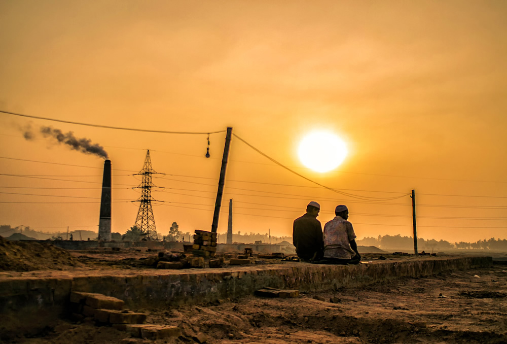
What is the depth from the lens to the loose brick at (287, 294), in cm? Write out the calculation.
Opposite edges: (278, 294), (299, 293)
Physical size across the view: about 31.4 cm
Apparent size = sqrt((299 - 278)^2 + (294 - 293)^2) = 21 px
Focal length: about 410 px
Distance from the camera = focal length * physical size / apparent size = 410 * 31.4 / 21 = 613.0 cm
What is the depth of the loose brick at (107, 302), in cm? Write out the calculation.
Opposite edges: (85, 298), (123, 306)
Physical size across the view: about 39.5 cm
Apparent size = sqrt((123 - 85)^2 + (306 - 298)^2) = 39 px
Distance from the camera = focal length * physical size / apparent size = 410 * 39.5 / 39 = 415.3 cm
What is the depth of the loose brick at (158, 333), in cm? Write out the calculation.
Opposite edges: (141, 333), (180, 330)
Physical size across the view: about 37.0 cm
Apparent size = sqrt((180 - 141)^2 + (333 - 330)^2) = 39 px
Distance from the camera = focal length * physical size / apparent size = 410 * 37.0 / 39 = 389.0 cm
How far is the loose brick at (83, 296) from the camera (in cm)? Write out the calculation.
Opposite edges: (70, 292), (103, 294)
Physical size across the view: about 34.4 cm
Apparent size = sqrt((103 - 70)^2 + (294 - 292)^2) = 33 px
Distance from the camera = focal length * physical size / apparent size = 410 * 34.4 / 33 = 427.4 cm
